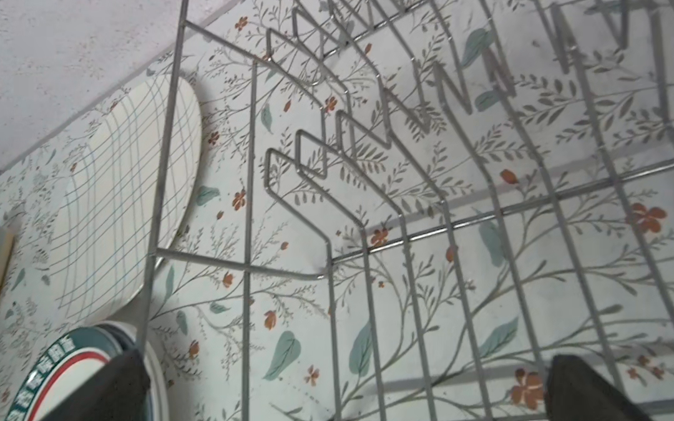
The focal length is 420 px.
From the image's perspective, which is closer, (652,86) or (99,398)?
(99,398)

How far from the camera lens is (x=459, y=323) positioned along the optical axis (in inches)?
9.52

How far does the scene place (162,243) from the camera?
40.3cm

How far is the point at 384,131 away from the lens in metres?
0.306

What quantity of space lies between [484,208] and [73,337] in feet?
1.159

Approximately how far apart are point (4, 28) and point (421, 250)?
595mm

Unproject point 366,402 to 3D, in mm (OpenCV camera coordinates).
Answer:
(18, 103, 265)

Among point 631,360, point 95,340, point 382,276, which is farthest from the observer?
point 95,340

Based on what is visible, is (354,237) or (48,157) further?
(48,157)

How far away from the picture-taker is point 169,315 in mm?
376

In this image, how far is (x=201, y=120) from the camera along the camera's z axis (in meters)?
0.410

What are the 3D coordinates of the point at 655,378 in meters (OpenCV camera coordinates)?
(0.133, 0.064, 0.183)

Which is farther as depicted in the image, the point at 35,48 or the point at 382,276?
the point at 35,48

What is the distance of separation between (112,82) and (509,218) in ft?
1.986

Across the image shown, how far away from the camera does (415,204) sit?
27.5cm

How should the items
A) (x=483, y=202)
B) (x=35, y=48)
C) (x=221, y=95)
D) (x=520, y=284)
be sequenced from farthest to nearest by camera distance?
(x=35, y=48)
(x=221, y=95)
(x=483, y=202)
(x=520, y=284)

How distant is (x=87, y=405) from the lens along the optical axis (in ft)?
0.274

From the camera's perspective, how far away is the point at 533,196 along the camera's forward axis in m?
0.225

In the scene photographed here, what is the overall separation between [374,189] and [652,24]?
18.3 cm

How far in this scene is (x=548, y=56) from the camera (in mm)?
235

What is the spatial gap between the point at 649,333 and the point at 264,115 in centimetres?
31.6

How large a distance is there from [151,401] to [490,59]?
0.310 m

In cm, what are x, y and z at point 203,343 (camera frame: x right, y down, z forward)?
(-10.2, 9.2, 34.1)
